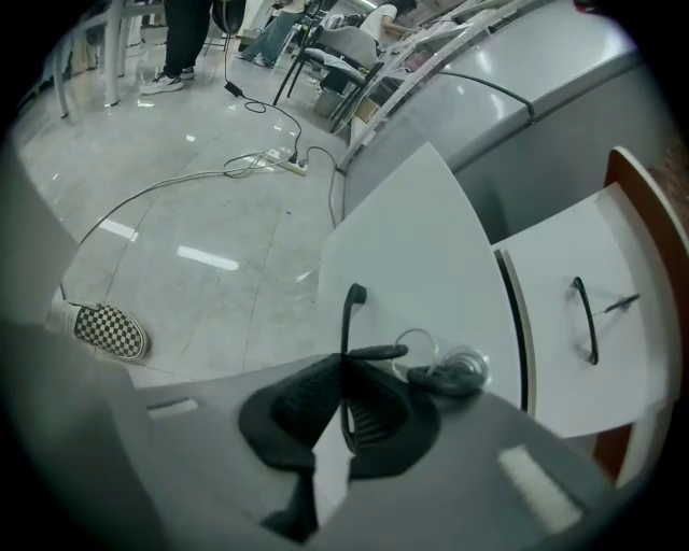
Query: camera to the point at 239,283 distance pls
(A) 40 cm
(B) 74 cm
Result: A
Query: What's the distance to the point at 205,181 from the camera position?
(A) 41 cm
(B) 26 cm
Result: A
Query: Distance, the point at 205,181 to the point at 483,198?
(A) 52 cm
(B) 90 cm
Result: B
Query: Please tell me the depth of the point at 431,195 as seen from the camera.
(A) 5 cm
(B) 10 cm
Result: B
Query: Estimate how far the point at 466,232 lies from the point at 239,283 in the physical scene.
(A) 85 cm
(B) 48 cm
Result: B
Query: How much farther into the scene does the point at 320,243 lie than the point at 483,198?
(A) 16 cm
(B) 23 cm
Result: B
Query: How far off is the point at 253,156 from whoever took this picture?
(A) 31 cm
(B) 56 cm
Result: B
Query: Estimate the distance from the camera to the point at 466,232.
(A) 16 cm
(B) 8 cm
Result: B
